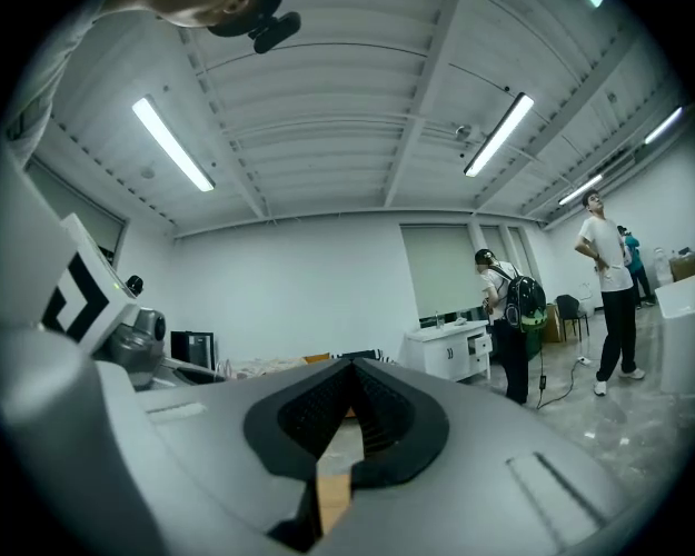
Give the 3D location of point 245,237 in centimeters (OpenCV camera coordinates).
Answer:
(-162.6, -63.8, 239.0)

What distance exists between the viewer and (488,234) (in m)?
2.749

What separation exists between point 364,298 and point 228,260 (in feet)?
6.997

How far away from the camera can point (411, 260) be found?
2.552m

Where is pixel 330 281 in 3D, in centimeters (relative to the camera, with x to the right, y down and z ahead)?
(-22.8, 5.3, 227.4)

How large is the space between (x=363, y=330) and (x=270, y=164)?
7.686 feet

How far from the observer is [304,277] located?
2.271 m

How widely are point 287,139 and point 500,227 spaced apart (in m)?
4.179

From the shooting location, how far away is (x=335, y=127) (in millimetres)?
1304

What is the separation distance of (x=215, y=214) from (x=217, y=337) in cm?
192.6

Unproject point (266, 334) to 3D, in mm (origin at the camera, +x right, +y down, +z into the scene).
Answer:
(-1080, 748, 2052)

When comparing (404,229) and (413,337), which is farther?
(404,229)

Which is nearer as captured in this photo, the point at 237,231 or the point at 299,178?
the point at 299,178

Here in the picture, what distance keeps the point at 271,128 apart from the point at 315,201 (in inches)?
48.77

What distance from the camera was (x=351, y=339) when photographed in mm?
2093

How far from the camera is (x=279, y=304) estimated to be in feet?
7.091

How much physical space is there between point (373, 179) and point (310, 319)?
6.779 feet

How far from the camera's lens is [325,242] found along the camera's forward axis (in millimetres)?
2415

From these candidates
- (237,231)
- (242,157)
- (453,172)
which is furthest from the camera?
(237,231)

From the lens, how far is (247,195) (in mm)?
1776

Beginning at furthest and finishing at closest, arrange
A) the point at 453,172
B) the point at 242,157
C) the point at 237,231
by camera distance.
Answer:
the point at 237,231
the point at 453,172
the point at 242,157

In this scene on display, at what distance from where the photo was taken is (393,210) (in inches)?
103.69
